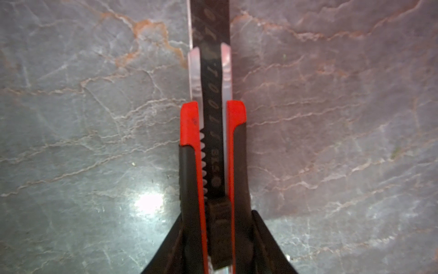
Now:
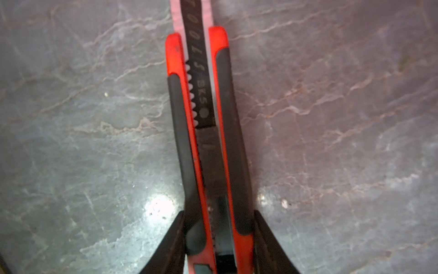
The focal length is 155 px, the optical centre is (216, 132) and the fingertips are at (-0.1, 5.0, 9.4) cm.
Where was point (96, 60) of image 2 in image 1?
[126, 132]
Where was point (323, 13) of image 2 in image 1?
[339, 108]
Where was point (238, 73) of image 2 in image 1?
[260, 152]
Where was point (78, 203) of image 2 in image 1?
[96, 259]
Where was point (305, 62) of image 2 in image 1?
[319, 147]
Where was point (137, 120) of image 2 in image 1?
[162, 188]
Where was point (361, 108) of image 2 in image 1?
[358, 185]
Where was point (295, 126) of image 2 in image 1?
[304, 198]
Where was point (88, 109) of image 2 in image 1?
[114, 176]
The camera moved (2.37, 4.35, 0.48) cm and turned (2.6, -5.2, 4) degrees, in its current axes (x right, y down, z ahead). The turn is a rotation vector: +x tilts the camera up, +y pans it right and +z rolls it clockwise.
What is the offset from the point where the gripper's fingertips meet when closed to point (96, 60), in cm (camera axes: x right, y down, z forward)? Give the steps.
In image 1: (126, 132)
Lens distortion: small
Without the rotation = (126, 132) rotated by (-2.6, 5.2, -4) degrees = (144, 144)
Shift in y = 144 - 60 = 84 px
Pixels from centre = 144 - 132 = 12 px
Depth = (focal length * move down - pixels from centre * move ahead) / shift = (155 * 4.35 - 12 * 0.48) / 84 = (674.25 - 5.76) / 84 = 668.49 / 84 = 8.0 cm
Right of the camera ≈ -6.2 cm
Down from the camera ≈ -3.5 cm
From the fingertips = (right, down, depth) - fingertips = (-6.2, -3.5, 8.0) - (-0.1, 5.0, 9.4) = (-6.1, -8.5, -1.4) cm
If I closed now, would that point be between the fingertips? no
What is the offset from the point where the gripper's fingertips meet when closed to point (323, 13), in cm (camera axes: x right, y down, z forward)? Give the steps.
In image 1: (339, 108)
Lens distortion: small
Without the rotation = (339, 108) rotated by (-2.6, 5.2, -4) degrees = (361, 104)
Shift in y = 104 - 13 = 91 px
Pixels from centre = 104 - 132 = -28 px
Depth = (focal length * move down - pixels from centre * move ahead) / shift = (155 * 4.35 - (-28) * 0.48) / 91 = (674.25 - (-13.44)) / 91 = 687.69 / 91 = 7.6 cm
Right of the camera ≈ 5.3 cm
Down from the camera ≈ -5.5 cm
From the fingertips = (right, down, depth) - fingertips = (5.3, -5.5, 7.6) - (-0.1, 5.0, 9.4) = (5.4, -10.5, -1.8) cm
If I closed now, would that point be between the fingertips? no
